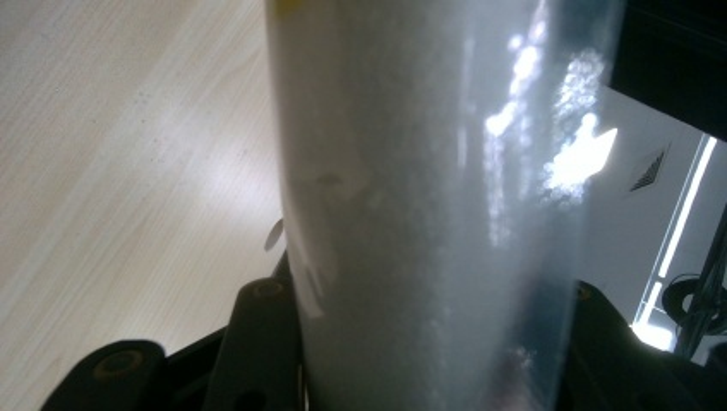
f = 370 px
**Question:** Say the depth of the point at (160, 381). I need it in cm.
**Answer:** 6.0 cm

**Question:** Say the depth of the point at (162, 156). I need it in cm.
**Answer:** 22.4 cm

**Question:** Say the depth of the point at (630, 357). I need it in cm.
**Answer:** 6.1 cm

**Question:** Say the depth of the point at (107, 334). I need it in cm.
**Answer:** 25.6 cm

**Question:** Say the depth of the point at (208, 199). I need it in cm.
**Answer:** 30.1 cm

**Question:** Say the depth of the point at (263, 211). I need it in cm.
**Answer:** 42.9 cm

